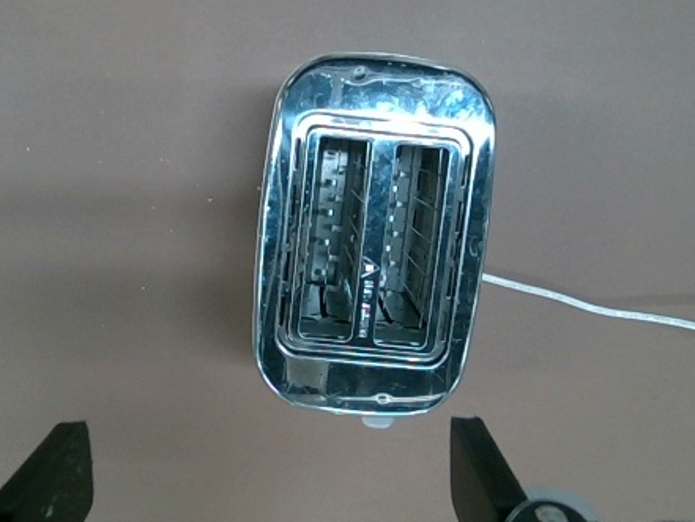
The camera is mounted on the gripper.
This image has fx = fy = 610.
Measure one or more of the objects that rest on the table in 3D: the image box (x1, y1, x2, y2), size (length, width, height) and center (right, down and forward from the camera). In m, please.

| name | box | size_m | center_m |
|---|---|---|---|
| silver metal toaster | [254, 54, 495, 418] | [0.242, 0.152, 0.180] | [0.012, -0.031, 0.500] |

